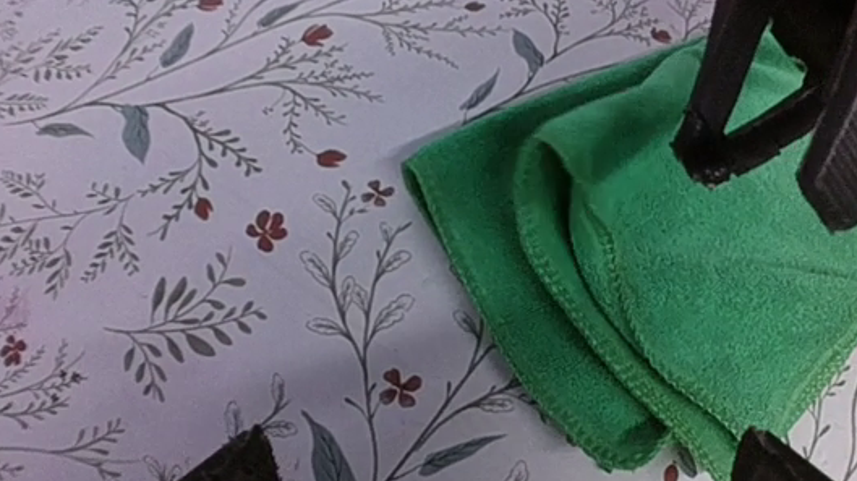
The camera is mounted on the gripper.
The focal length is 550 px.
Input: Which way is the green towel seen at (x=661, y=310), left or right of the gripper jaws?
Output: right
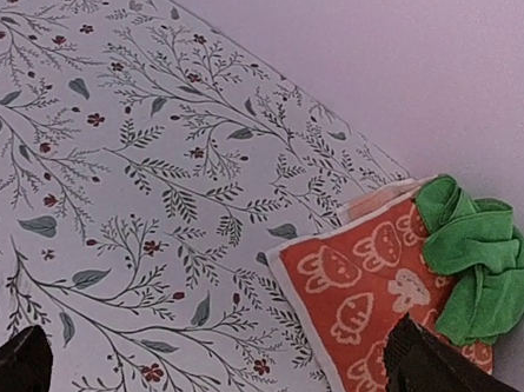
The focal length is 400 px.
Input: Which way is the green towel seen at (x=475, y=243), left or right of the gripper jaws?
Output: right
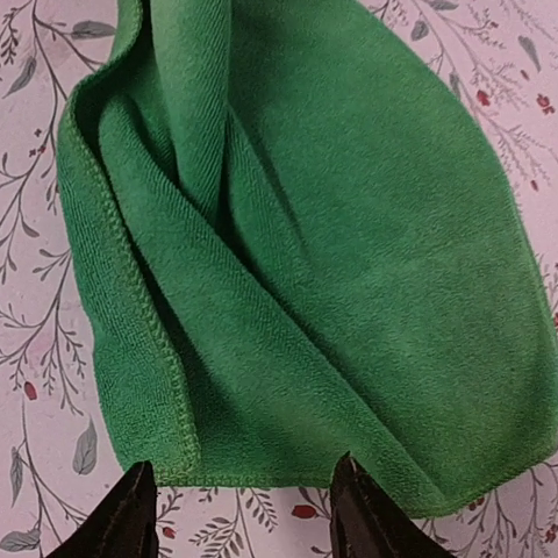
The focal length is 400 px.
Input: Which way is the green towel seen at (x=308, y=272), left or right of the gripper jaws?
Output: right
